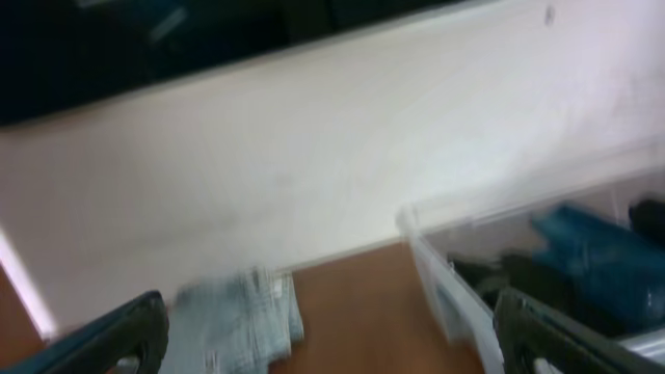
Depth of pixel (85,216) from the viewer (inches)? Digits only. 24.2
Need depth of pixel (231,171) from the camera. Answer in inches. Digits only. 24.2
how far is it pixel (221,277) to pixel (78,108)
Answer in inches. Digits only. 15.4
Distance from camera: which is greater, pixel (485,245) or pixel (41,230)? pixel (41,230)
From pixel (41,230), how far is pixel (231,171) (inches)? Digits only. 14.5
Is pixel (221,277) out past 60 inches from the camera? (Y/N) N.
